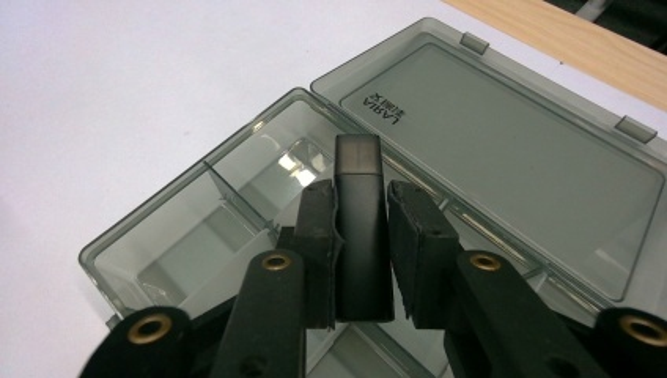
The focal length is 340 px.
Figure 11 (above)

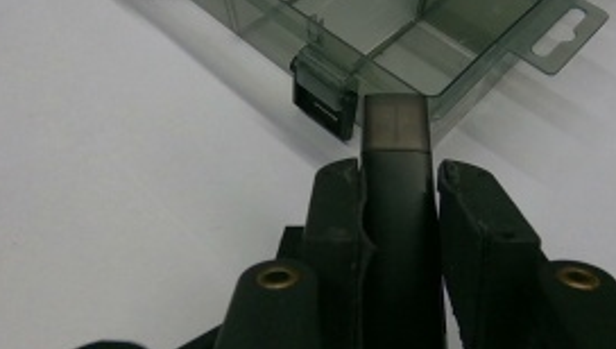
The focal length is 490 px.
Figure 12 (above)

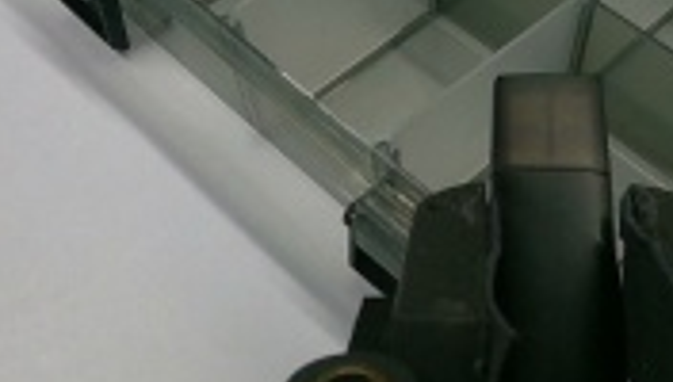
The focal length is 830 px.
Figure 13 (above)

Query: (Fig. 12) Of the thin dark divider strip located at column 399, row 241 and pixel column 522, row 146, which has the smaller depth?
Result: the thin dark divider strip located at column 399, row 241
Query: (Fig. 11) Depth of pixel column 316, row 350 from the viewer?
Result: about 156 mm
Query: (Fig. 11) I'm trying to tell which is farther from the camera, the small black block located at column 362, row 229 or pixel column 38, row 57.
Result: pixel column 38, row 57
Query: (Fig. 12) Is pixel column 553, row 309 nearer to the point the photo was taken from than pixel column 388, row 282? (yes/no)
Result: yes
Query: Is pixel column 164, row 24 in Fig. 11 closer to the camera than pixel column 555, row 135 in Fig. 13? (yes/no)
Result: no
